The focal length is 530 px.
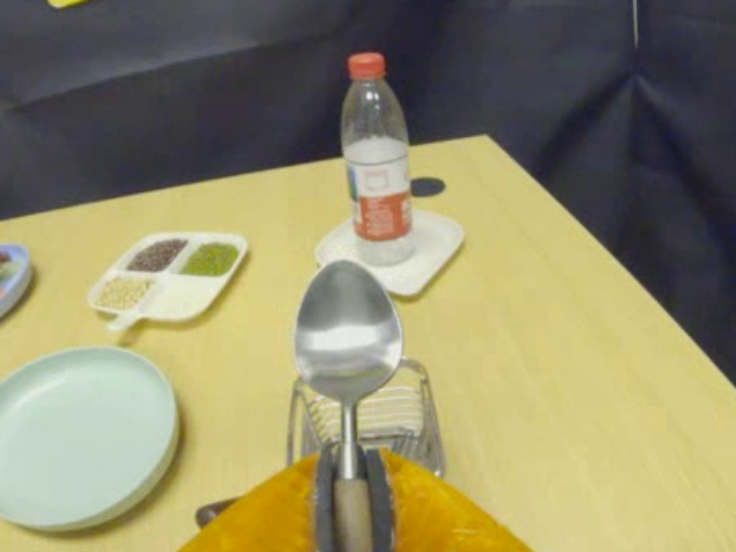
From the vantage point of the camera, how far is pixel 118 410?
0.386m

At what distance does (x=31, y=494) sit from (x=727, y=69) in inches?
41.89

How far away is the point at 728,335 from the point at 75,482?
41.58 inches

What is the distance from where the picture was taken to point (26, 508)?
0.288m

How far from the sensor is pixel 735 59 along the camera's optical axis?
61.2cm

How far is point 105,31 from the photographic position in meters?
0.711

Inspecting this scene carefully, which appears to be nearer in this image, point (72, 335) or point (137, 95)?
point (72, 335)

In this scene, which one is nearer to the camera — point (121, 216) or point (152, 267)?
point (152, 267)

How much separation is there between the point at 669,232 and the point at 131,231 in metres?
0.967

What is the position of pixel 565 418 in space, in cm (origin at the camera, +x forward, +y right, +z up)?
(33.6, 13.6, -11.7)

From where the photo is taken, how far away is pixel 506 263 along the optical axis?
51.4 centimetres

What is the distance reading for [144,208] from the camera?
0.745 metres

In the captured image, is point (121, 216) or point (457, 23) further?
point (457, 23)

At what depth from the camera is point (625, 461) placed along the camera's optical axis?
292mm

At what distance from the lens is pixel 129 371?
1.359ft

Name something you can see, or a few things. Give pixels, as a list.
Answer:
- wire cutlery holder (369, 418)
- spoon (348, 342)

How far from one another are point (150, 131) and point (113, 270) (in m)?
0.395

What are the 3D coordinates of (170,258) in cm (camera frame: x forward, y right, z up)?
(57.2, -22.5, 1.9)
